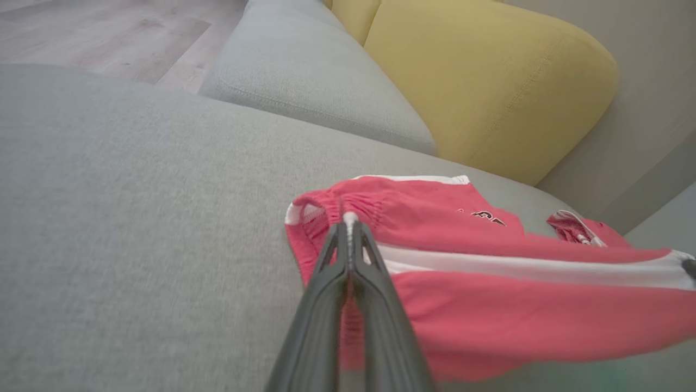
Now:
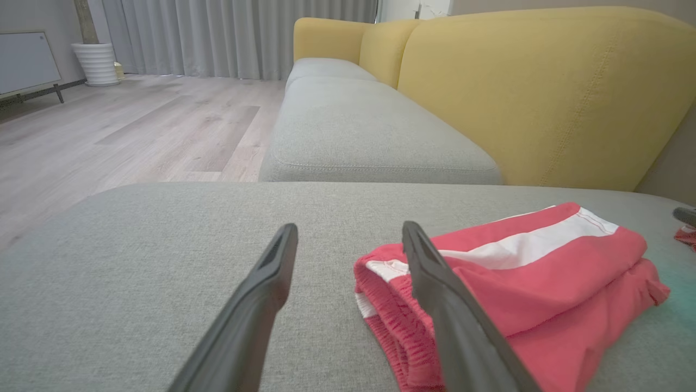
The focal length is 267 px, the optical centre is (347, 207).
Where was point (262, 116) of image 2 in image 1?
[212, 36]
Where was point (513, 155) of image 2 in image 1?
[448, 135]
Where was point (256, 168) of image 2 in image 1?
[196, 92]
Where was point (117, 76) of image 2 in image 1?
out of view
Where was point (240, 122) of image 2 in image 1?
[184, 35]
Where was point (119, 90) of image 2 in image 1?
out of view
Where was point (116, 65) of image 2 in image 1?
out of view
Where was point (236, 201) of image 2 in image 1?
[169, 105]
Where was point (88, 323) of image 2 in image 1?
out of view
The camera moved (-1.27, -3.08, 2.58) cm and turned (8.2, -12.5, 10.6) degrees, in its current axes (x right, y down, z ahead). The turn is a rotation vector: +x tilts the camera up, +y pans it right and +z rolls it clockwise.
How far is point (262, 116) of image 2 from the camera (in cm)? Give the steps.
Match in image 1: (212, 36)
Lens distortion: small
Without the rotation = (212, 36) rotated by (-8.2, 12.5, -10.6) degrees = (264, 115)
Parallax in x = 264 - 262 = 2 px, too small to triangulate
Depth: about 196.7 cm
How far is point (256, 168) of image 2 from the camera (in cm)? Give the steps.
Match in image 1: (196, 92)
Lens distortion: small
Without the rotation = (196, 92) rotated by (-8.2, 12.5, -10.6) degrees = (257, 164)
Parallax in y = 164 - 168 = -4 px, too small to triangulate
Depth: about 124.6 cm
